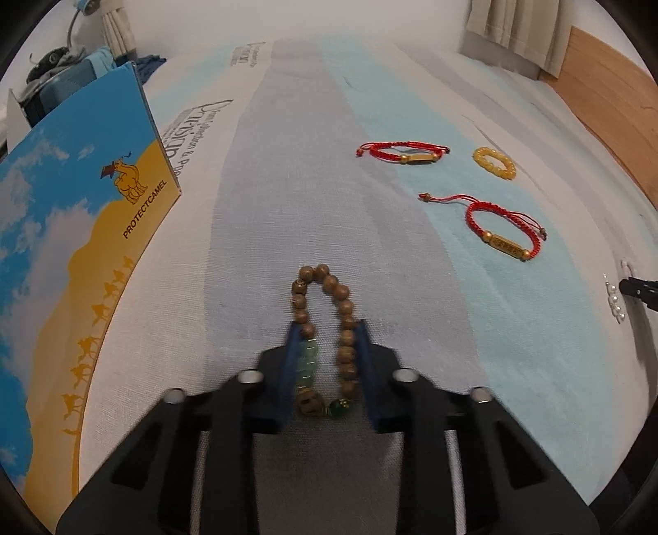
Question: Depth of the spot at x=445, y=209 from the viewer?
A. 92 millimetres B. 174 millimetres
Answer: B. 174 millimetres

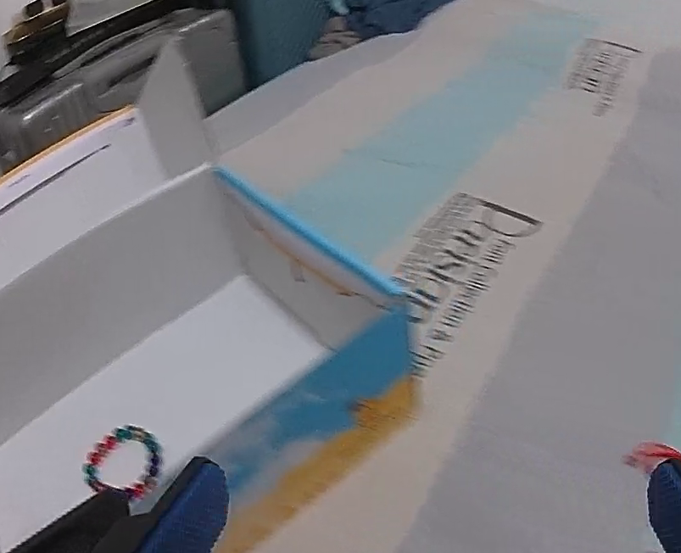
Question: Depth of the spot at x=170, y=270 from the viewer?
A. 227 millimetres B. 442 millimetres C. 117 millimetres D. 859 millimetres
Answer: B. 442 millimetres

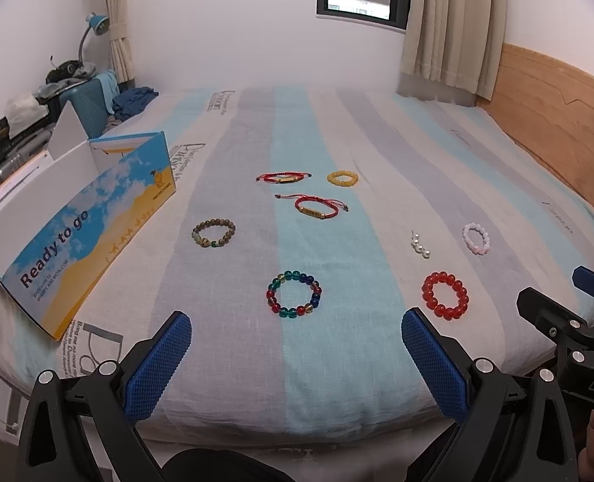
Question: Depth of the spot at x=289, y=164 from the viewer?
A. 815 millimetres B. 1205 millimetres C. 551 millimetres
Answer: C. 551 millimetres

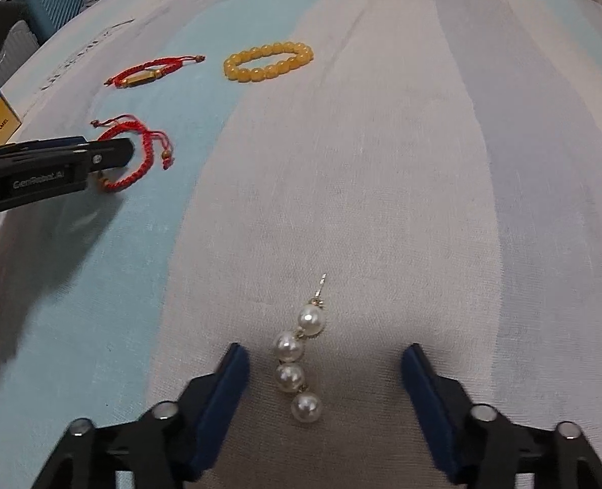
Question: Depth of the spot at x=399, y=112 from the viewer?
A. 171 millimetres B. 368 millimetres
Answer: A. 171 millimetres

